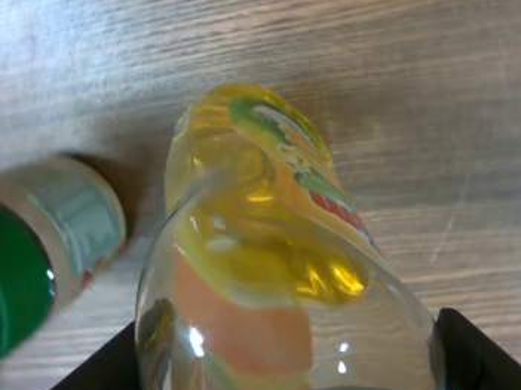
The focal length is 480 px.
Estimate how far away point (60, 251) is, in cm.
18.3
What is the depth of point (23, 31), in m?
0.221
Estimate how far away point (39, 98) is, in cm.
22.8
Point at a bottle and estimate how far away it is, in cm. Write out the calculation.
Pixel: (39, 214)
Edges: (23, 167), (63, 307)
Apparent span = sqrt((63 - 23)^2 + (307 - 167)^2) = 146 px
True span ≈ 6.1 cm
Depth = focal length * true span / apparent span = 480 * 6.1 / 146 = 20.1 cm
